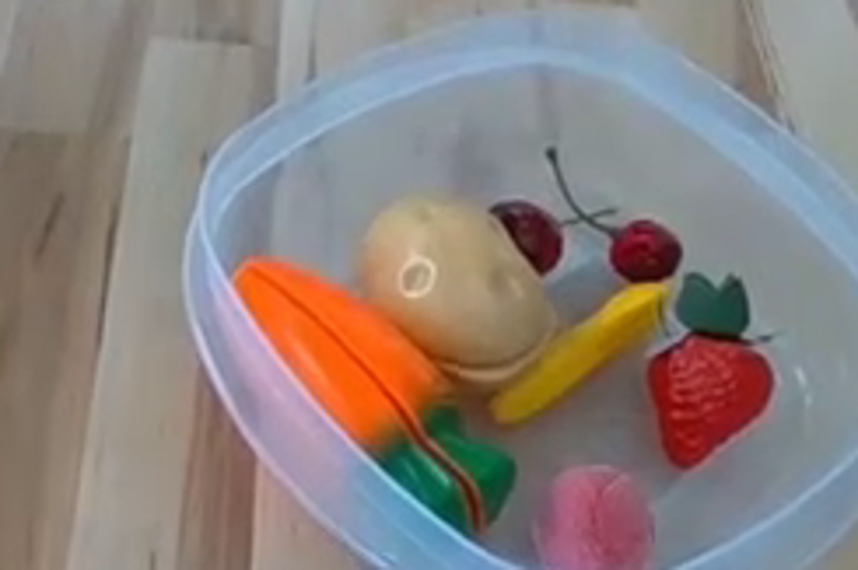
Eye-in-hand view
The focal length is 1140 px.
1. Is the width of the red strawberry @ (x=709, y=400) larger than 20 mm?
yes
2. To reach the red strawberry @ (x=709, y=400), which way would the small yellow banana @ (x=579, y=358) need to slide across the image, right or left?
right
